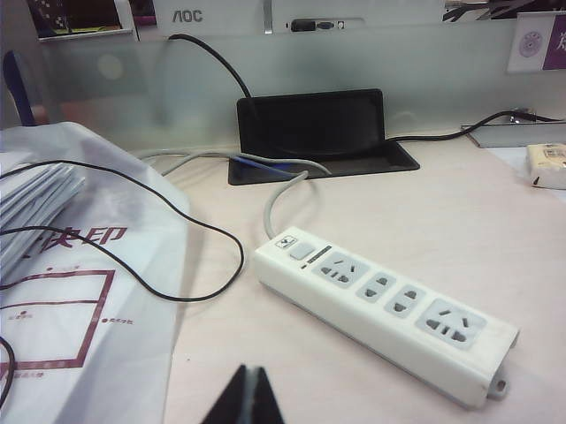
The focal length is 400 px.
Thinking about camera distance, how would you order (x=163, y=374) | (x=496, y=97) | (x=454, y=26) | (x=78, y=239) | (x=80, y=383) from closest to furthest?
(x=80, y=383)
(x=163, y=374)
(x=78, y=239)
(x=454, y=26)
(x=496, y=97)

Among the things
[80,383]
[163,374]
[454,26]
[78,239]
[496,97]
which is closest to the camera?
[80,383]

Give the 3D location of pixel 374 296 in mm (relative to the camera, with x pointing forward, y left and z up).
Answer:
(284, -59, -59)

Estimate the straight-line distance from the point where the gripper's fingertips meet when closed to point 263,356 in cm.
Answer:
20.2

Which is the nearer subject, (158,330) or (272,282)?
(158,330)

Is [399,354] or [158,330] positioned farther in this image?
[158,330]

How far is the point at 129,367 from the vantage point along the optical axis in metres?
0.271

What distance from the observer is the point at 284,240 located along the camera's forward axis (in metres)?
0.351

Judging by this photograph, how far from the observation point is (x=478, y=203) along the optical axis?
46.0 centimetres

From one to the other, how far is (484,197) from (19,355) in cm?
46.7

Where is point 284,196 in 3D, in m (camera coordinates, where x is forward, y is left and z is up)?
(0.498, 0.008, 0.021)

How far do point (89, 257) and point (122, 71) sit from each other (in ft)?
1.147

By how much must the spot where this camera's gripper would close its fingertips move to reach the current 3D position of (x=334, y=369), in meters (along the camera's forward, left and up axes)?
(0.179, -0.039, -0.069)

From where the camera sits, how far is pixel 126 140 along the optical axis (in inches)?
25.29

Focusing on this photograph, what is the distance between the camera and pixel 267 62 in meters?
0.598

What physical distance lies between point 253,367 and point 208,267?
12.6 cm

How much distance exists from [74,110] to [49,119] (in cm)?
3.9

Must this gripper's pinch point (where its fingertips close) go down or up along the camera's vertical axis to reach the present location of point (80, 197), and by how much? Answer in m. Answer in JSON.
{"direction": "up", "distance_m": 0.055}

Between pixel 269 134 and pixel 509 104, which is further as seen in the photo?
pixel 509 104

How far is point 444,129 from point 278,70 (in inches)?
11.57

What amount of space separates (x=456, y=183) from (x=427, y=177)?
0.118ft

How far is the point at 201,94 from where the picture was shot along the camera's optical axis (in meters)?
0.614

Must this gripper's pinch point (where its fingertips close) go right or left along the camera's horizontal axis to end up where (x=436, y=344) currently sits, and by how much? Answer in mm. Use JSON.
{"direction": "right", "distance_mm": 98}

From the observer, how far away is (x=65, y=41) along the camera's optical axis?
559mm

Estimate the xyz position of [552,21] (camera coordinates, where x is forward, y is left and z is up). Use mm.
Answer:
(603, -394, 289)

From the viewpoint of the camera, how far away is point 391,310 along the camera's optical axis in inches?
10.66

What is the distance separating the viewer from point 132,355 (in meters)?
0.278
